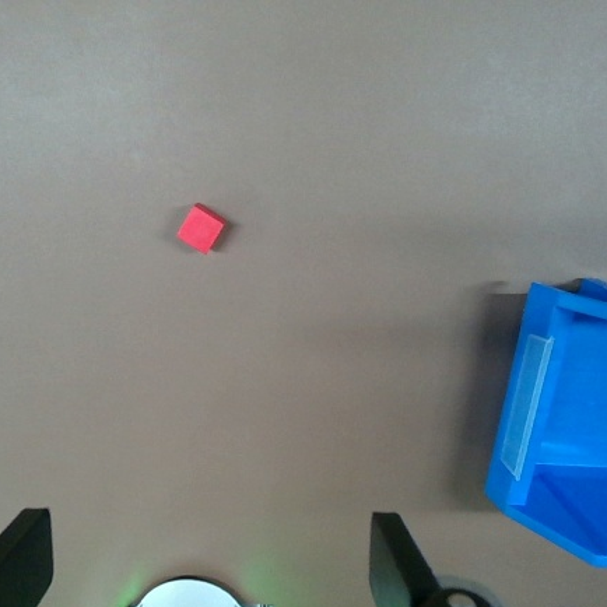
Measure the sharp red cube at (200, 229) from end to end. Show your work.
Actual size ≈ 3.9 cm
Edge pixels: (190, 246), (212, 211)
Size in pixels = √((212 − 190)² + (246 − 211)²) = 41 px
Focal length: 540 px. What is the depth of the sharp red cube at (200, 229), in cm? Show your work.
Depth = focal length × actual size ÷ size in pixels = 540 × 3.9 ÷ 41 = 51.4 cm
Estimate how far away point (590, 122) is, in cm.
49.6
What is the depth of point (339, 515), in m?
0.636
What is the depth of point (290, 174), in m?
0.521
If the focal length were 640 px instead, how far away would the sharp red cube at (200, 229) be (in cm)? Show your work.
Depth = focal length × actual size ÷ size in pixels = 640 × 3.9 ÷ 41 = 60.9 cm
